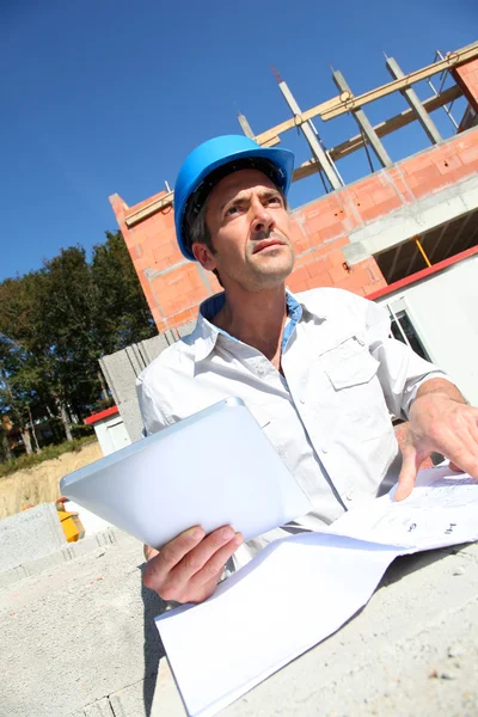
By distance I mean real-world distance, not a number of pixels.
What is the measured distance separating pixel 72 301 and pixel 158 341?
2559 centimetres

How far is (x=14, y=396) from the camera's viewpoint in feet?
102

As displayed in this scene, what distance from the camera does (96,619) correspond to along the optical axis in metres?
2.68

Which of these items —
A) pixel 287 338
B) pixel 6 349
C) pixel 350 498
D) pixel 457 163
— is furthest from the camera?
pixel 6 349

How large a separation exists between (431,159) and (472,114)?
4629 mm

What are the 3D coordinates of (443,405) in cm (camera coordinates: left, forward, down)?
(-65, 134, 15)

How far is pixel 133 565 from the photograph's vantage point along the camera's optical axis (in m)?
3.10

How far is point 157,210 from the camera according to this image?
12.3 m

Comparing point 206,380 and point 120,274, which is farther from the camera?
point 120,274

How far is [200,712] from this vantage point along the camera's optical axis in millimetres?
685

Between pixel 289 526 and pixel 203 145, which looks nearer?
pixel 289 526

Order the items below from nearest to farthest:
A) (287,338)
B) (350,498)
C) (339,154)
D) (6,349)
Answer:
(350,498), (287,338), (339,154), (6,349)

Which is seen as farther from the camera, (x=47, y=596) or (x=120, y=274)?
(x=120, y=274)

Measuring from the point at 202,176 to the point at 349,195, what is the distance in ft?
35.9

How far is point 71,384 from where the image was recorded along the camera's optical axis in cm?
3173

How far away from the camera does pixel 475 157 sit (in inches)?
456

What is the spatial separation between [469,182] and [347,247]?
370cm

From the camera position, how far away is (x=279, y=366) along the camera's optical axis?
203cm

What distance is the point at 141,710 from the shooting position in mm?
2152

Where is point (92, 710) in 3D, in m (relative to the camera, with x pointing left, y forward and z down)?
(0.74, 2.14, 1.78)

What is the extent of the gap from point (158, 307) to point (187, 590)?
11.4m

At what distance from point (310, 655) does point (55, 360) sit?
33.2 meters

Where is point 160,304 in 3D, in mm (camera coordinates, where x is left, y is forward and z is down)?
(2224, 12055, -1545)
